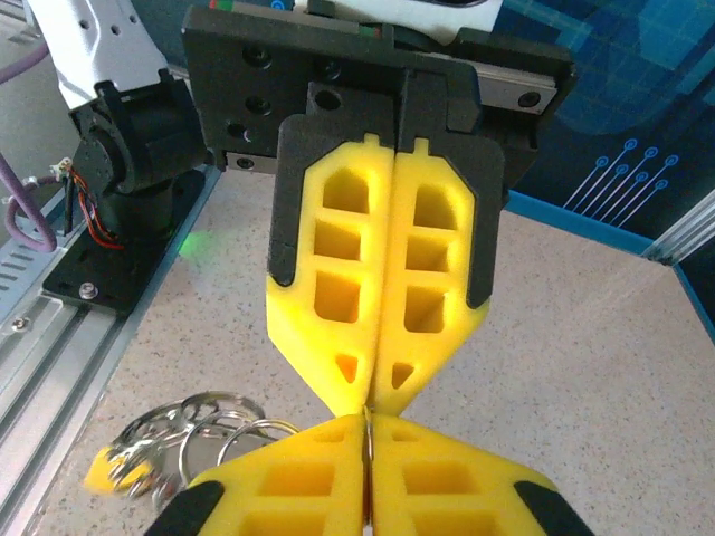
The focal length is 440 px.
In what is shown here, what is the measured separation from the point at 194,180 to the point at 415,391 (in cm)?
45.3

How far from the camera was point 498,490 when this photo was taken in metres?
0.060

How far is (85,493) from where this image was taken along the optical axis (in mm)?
278

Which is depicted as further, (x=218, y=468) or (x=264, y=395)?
(x=264, y=395)

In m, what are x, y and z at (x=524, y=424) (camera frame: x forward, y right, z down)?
(0.420, 0.160, 0.147)

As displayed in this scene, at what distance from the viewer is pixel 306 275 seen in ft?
0.305

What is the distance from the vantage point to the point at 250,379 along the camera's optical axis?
0.363m

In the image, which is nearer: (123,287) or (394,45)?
(394,45)

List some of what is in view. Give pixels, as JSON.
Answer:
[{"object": "keys", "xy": [167, 441]}]

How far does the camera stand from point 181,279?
1.321 feet

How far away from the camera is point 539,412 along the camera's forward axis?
43.6 cm

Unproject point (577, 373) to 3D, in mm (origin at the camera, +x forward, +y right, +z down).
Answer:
(487, 244, 113)

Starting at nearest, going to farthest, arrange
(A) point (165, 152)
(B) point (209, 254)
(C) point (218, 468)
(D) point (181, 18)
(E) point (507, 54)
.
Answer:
1. (C) point (218, 468)
2. (E) point (507, 54)
3. (A) point (165, 152)
4. (B) point (209, 254)
5. (D) point (181, 18)

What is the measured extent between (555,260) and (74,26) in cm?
59.1

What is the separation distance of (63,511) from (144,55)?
0.310 meters

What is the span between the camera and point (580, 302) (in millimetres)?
574

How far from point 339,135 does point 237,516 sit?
0.078 metres

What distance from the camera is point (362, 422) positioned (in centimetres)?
8.3
